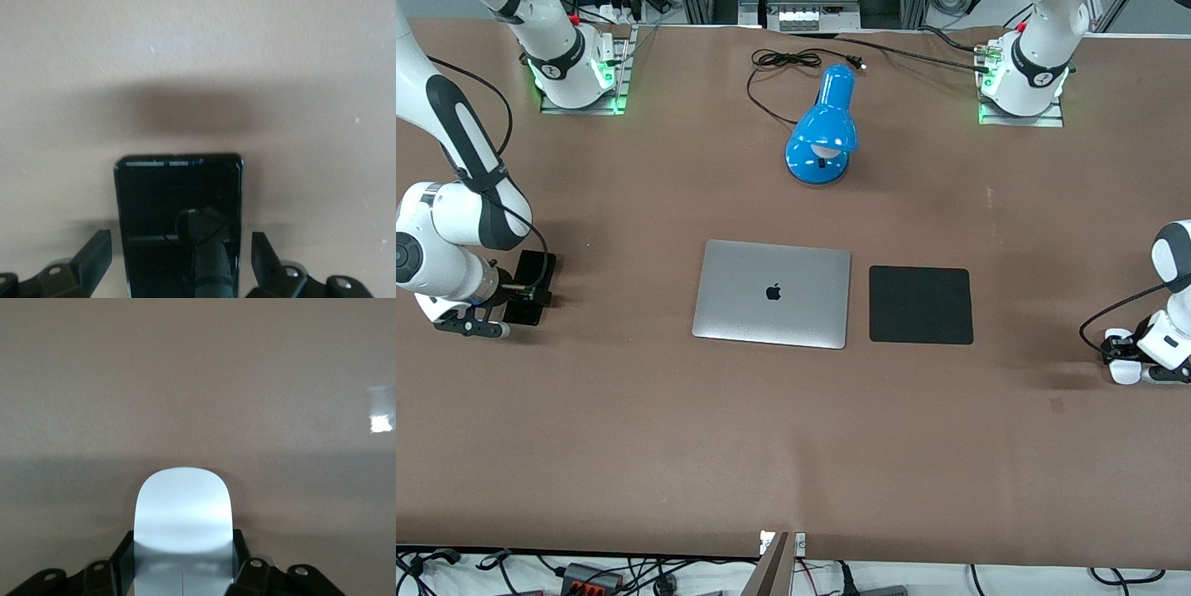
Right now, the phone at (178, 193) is 4.5 cm from the gripper tips.
